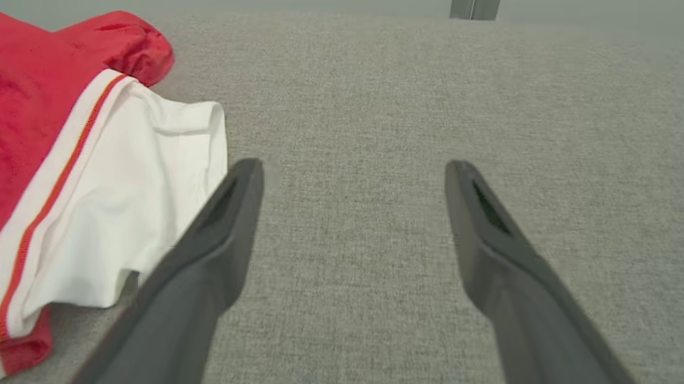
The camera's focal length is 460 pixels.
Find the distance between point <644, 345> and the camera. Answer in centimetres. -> 17.1 cm.
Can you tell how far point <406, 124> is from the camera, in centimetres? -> 25.7 cm.
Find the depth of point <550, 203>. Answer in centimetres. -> 21.6 cm.
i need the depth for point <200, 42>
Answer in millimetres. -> 340 mm.
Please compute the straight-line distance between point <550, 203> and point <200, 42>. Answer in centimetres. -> 26.9 cm.
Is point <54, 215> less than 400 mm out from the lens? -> Yes.
